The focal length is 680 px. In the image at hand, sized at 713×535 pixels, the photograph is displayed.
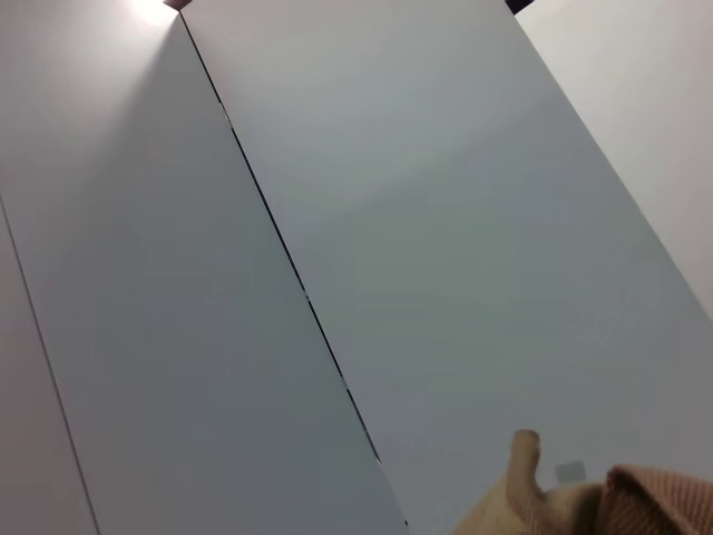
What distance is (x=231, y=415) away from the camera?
68.4 centimetres

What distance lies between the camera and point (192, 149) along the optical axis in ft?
3.013

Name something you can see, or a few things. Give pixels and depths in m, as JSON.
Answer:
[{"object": "grey panelled wall", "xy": [334, 222], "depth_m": 0.942}]

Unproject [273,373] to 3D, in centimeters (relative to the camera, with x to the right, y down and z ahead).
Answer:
(-8.7, 12.0, 78.3)

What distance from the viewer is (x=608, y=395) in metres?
0.758

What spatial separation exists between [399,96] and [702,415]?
21.07 inches

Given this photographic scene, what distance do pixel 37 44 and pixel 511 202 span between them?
57.9 cm

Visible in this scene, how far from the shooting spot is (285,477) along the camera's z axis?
2.291ft

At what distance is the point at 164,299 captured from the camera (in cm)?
70.0

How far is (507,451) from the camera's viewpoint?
0.790m

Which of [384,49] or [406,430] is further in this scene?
[384,49]

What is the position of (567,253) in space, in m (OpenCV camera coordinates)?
(0.257, -0.020, 0.803)

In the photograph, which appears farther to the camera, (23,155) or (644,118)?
(644,118)

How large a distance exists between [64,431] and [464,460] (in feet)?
1.545

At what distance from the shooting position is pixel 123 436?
56.0 cm

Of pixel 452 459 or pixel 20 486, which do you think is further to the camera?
pixel 452 459

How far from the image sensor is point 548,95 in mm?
846

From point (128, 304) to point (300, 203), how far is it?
14.57 inches
